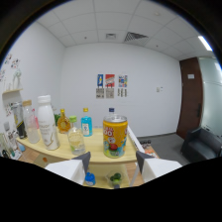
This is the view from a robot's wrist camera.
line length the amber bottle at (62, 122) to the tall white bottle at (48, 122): 11.7 cm
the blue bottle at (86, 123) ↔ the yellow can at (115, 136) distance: 13.9 cm
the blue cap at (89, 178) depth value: 21.4 cm
